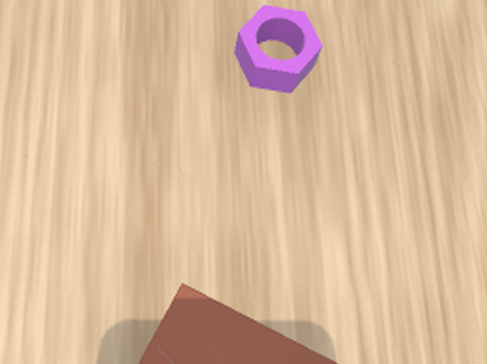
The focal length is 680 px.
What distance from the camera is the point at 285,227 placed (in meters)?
0.170

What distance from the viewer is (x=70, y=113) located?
17.5cm

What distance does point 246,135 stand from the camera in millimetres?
179

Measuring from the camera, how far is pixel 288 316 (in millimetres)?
162

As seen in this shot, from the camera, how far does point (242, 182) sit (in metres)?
0.174

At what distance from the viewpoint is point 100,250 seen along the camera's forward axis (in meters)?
0.162
